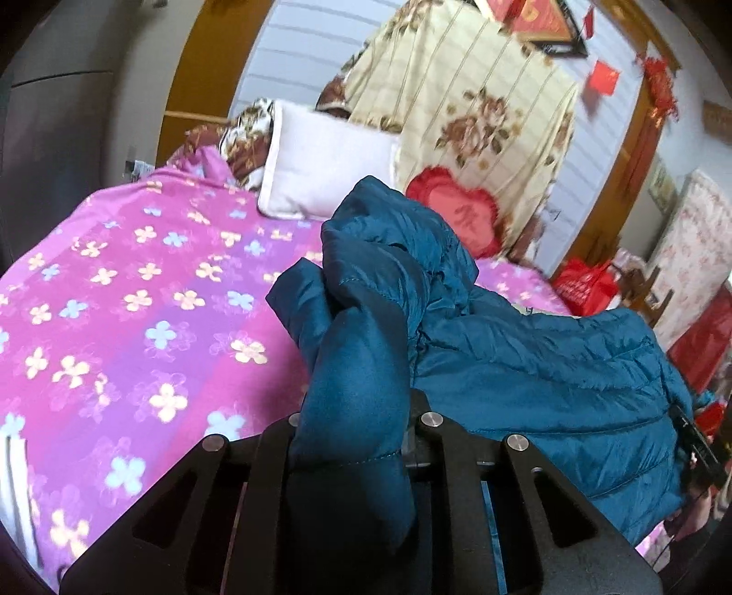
Operator: Where in the image can you see the pink floral bedspread?
Robot: (137,321)
Operator: Locate a teal quilted puffer jacket with one point.
Robot: (526,366)
Operator: Give me the depth of the point at (127,287). In centimeters, please. Roughly is fine.
Robot: 28
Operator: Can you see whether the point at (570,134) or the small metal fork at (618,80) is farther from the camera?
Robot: small metal fork not visible
